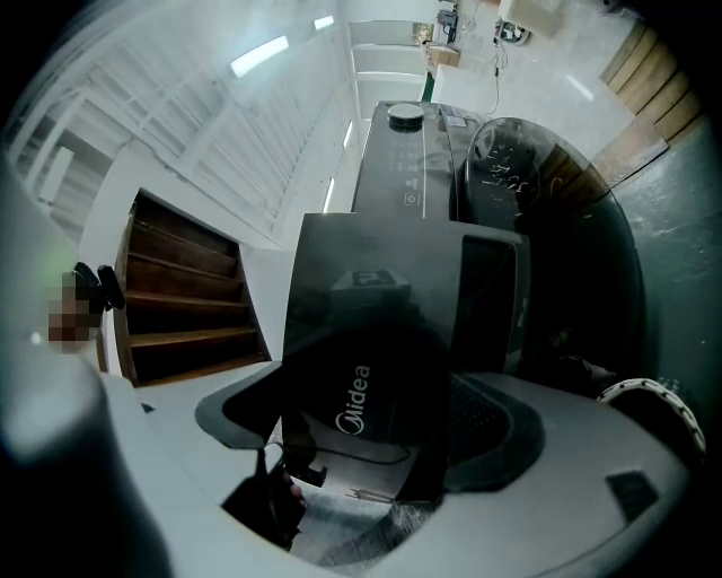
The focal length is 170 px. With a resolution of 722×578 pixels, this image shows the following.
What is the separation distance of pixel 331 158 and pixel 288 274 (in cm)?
379.0

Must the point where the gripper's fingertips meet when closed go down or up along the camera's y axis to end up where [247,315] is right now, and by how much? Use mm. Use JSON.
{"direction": "down", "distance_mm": 256}

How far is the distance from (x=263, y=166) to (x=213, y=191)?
104.3 centimetres

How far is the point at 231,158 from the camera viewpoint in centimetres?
136.8

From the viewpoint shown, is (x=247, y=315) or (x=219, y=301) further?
(x=247, y=315)

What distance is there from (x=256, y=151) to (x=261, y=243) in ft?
4.093

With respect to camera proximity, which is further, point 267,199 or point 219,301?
point 267,199

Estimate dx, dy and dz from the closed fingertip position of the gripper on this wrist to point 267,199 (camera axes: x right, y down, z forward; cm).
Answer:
(-139.7, -134.4, 209.0)

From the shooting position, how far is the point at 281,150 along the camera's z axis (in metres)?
2.142

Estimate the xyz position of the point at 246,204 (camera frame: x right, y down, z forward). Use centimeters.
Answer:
(-147.8, -103.5, 181.8)

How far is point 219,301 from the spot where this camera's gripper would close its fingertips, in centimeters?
168.1

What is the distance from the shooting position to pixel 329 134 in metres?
3.379

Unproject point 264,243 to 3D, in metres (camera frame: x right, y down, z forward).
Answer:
(-1.284, -0.561, 2.034)

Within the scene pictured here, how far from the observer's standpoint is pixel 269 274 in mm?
1716

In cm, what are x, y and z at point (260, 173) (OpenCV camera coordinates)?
(-140.0, -154.3, 188.5)

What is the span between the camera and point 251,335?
145.1 cm

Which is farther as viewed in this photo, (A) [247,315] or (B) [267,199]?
(B) [267,199]

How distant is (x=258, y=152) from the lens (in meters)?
1.727

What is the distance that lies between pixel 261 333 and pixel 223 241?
1.103 meters

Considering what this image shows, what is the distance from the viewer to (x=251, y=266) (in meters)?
1.737

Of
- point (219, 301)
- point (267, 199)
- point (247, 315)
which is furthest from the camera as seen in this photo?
point (267, 199)

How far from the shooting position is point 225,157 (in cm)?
128.0

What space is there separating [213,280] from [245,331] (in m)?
0.546

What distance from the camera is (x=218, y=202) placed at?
1216mm

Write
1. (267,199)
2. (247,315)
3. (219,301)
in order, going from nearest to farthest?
(219,301), (247,315), (267,199)

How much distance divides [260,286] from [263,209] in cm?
125.9
